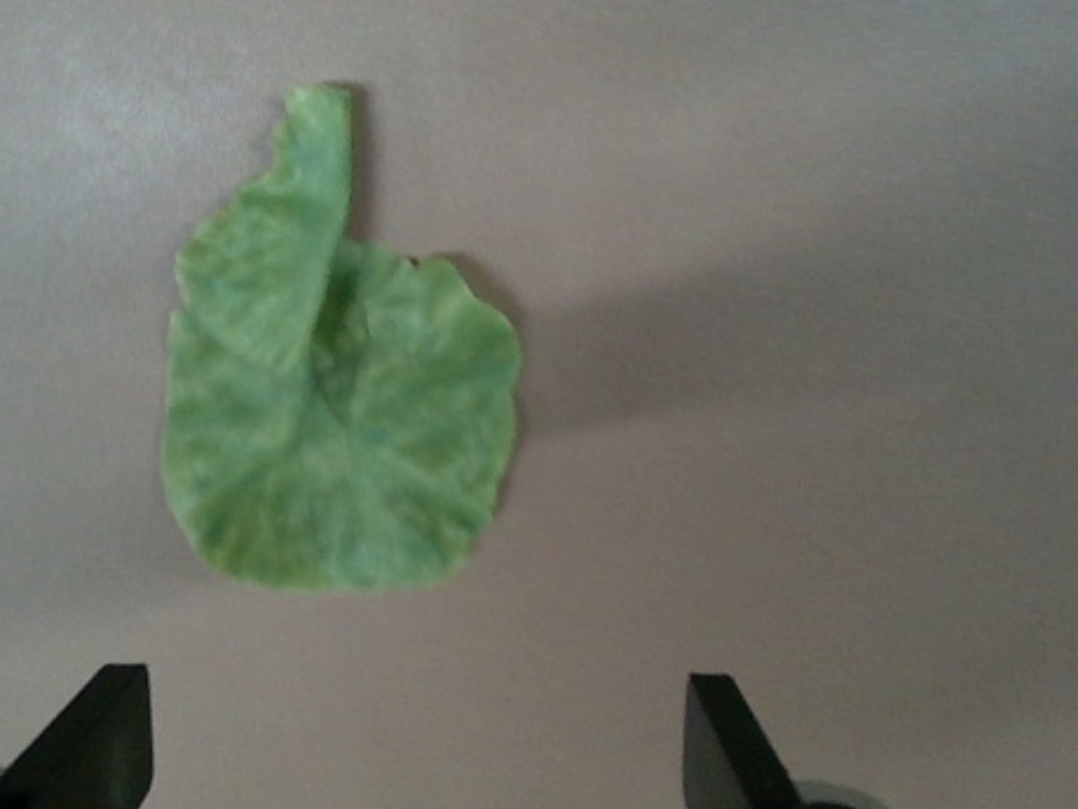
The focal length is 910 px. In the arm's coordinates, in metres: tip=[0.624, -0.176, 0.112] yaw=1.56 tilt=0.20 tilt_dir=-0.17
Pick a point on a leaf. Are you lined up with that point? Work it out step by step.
Leaf: pixel (340, 381)
Spot straight below the gripper: (452, 476)
Gap right in the picture ≈ -0.031 m
Gap up in the picture ≈ 0.031 m
Picture right, in the arm's axes = (cos(yaw), sin(yaw)) = (cos(1.56), sin(1.56)) = (0.011, 1.000)
Picture up, in the arm's axes = (-sin(yaw), cos(yaw)) = (-1.000, 0.011)
Move = gap right × picture right + gap up × picture up = -0.031 × (0.011, 1.000) + 0.031 × (-1.000, 0.011) = (-0.031, -0.031) m
Goal = tip + move = (0.624, -0.176) + (-0.031, -0.031) = (0.593, -0.207) m
Distance to move = √((-0.031)² + (-0.031)²) = 0.044 m
Lined up (within 0.02 m)? 0.044 ≥ 0.02, so no
